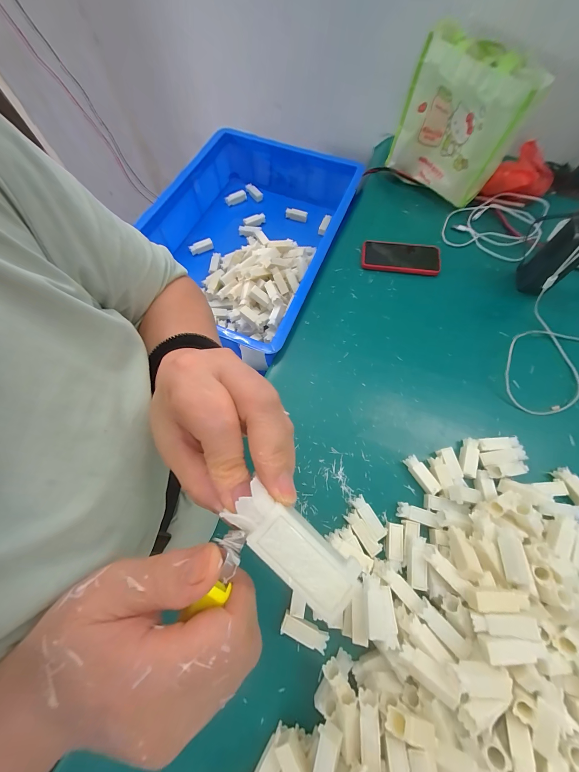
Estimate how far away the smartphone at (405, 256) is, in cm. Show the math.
Edges: (361, 255), (440, 261)
Real span parallel to the image plane ≈ 17.8 cm
Apparent span = √((440 − 361)² + (261 − 255)²) = 79 px
Focal length ≈ 270 px
Depth = focal length × real span / apparent span = 270 × 17.8 / 79 = 60.8 cm
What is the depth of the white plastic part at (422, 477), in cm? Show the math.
Edges: (407, 457), (437, 494)
Real span parallel to the image plane ≈ 7.5 cm
Apparent span = √((437 − 407)² + (494 − 457)²) = 48 px
Depth = focal length × real span / apparent span = 270 × 7.5 / 48 = 42.2 cm
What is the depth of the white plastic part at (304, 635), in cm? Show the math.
Edges: (282, 622), (326, 644)
Real span parallel to the image plane ≈ 6.6 cm
Apparent span = √((326 − 282)² + (644 − 622)²) = 49 px
Depth = focal length × real span / apparent span = 270 × 6.6 / 49 = 36.4 cm
